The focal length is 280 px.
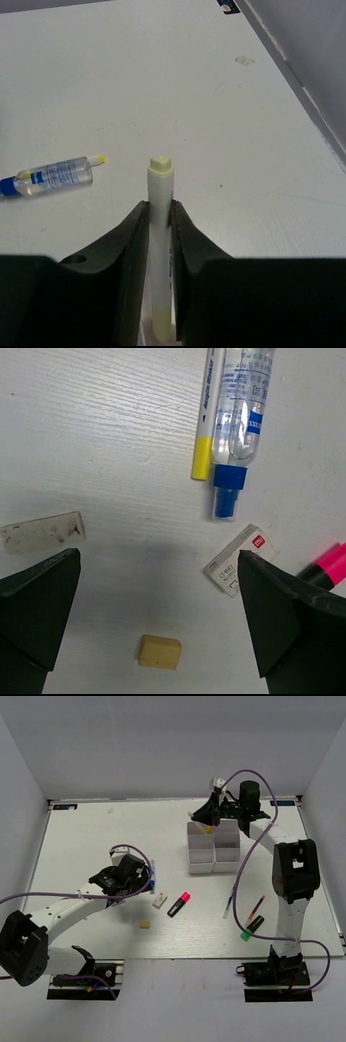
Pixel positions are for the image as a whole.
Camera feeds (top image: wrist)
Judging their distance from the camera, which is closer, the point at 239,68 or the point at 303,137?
the point at 303,137

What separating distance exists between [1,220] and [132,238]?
31.6cm

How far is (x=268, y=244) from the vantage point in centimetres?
32.2

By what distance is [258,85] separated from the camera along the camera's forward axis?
1.533ft

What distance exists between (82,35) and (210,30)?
0.251 meters

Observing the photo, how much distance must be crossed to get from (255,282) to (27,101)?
19.76 inches

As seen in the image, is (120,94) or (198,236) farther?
(120,94)

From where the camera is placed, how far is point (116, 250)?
8.5 centimetres

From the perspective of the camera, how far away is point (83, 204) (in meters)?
0.352

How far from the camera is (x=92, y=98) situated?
45.4cm

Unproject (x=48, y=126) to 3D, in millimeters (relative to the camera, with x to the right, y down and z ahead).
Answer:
(-187, -70, 423)

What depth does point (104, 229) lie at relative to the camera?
0.333m

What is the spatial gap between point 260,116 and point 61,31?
0.424m

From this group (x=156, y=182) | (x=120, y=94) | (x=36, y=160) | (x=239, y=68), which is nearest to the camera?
(x=156, y=182)

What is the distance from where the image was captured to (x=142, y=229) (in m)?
0.112

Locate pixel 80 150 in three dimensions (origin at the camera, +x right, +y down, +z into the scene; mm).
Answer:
(-131, -32, 398)

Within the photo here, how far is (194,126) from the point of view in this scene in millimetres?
420
